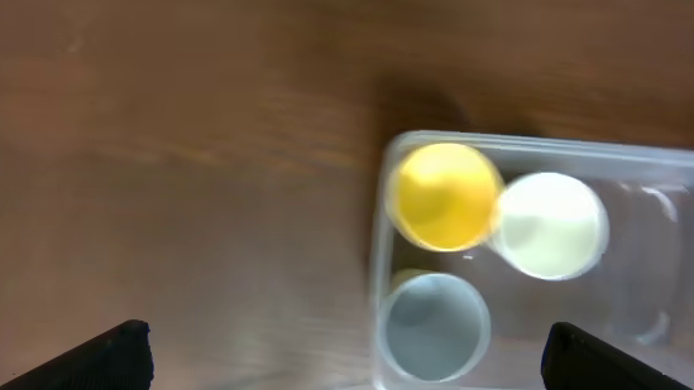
Q: If I wanted my jaws lined up with the yellow cup, how far would I slide sideways? Measure in centimetres.
A: right 7.3
Q: Given the gripper's current pointing direction, how far ahead of the fingertips is the yellow cup? Measure in centimetres. Leave out the unit.
A: 19.8
